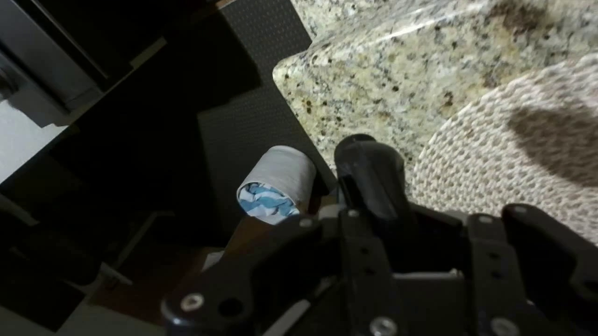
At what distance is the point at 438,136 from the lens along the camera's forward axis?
360 millimetres

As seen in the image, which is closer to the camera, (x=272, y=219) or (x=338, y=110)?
(x=338, y=110)

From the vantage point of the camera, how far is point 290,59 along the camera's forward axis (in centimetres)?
38.3

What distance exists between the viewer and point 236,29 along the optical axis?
159.8cm

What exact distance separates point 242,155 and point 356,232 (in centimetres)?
221.5

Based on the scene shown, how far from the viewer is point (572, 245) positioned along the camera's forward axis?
10.4 centimetres

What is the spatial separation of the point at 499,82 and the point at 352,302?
295mm

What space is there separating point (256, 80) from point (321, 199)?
0.852 meters

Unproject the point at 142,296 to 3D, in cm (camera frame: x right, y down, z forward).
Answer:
(-134.5, 108.4, 291.2)

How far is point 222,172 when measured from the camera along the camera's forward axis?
8.292ft

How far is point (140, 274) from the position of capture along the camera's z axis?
3107 mm

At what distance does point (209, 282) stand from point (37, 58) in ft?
3.775

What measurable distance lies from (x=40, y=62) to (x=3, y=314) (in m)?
2.706

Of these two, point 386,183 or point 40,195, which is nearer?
point 386,183

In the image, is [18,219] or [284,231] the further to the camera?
[18,219]

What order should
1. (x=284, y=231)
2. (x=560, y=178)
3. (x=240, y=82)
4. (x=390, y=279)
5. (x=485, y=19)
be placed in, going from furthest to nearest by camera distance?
(x=240, y=82)
(x=560, y=178)
(x=485, y=19)
(x=284, y=231)
(x=390, y=279)

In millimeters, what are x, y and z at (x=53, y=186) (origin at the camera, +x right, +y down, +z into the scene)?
(-2077, 153, 2882)

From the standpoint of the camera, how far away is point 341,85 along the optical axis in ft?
1.193

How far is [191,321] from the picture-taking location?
0.255 feet

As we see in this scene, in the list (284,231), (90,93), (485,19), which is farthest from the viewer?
(90,93)

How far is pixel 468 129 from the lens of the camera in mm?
340

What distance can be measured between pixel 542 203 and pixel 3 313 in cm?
357.3

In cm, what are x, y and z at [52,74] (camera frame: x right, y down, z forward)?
(-70.5, -26.8, 97.1)
